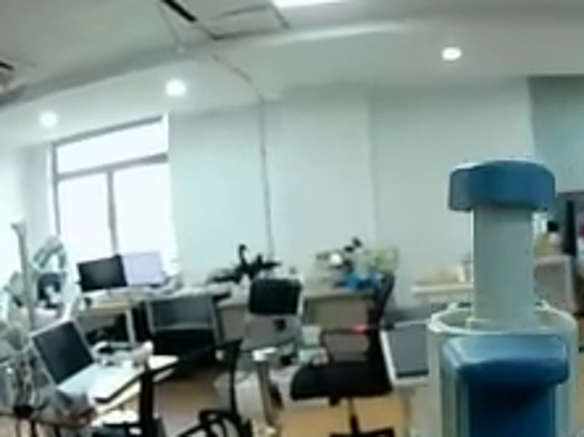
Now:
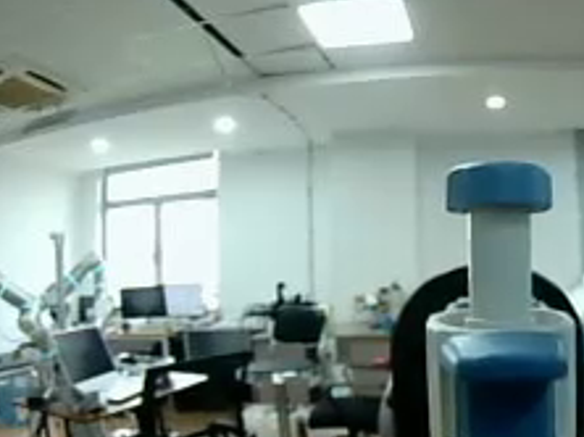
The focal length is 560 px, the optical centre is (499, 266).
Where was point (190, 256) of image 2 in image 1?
[145, 222]
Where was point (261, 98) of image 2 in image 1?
[213, 60]
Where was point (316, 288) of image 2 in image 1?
[276, 246]
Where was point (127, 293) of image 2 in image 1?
[85, 266]
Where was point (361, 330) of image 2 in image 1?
[326, 289]
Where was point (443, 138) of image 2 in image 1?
[397, 90]
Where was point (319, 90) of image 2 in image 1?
[273, 50]
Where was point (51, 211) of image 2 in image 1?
[2, 191]
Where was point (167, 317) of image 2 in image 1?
[127, 287]
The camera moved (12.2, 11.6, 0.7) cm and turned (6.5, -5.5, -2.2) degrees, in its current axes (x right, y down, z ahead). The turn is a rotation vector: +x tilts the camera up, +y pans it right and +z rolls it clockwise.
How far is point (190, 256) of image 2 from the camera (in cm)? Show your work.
Same point in image 1: (145, 222)
Lens distortion: too large to triangulate
Estimated depth ≈ 524.3 cm
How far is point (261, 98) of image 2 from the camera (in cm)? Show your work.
Same point in image 1: (213, 60)
Lens distortion: too large to triangulate
Estimated depth ≈ 382.5 cm
